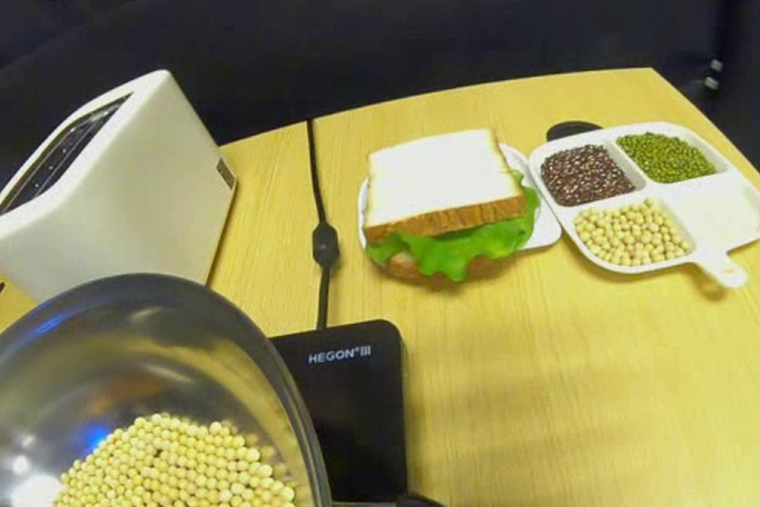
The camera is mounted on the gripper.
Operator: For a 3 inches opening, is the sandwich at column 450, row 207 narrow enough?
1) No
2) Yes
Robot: 1) No
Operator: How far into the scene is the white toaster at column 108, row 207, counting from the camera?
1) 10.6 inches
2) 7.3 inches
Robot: 1) 10.6 inches
